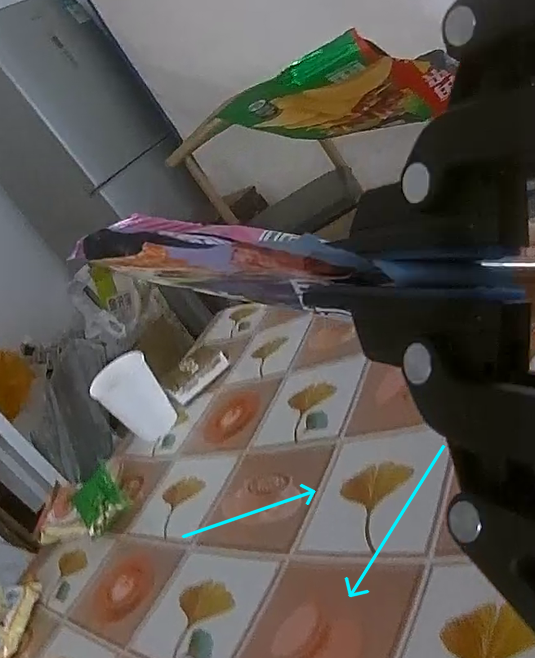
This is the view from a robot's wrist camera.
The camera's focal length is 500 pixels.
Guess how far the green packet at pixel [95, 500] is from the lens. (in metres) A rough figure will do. approx. 0.4 metres
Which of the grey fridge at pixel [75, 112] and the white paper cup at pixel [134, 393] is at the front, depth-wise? the white paper cup
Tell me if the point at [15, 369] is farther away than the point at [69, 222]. no
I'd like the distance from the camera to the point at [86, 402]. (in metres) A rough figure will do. approx. 1.4 metres
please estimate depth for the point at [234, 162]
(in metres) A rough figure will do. approx. 1.9 metres
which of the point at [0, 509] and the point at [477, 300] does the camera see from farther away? the point at [0, 509]
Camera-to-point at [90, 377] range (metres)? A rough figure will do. approx. 1.5 metres
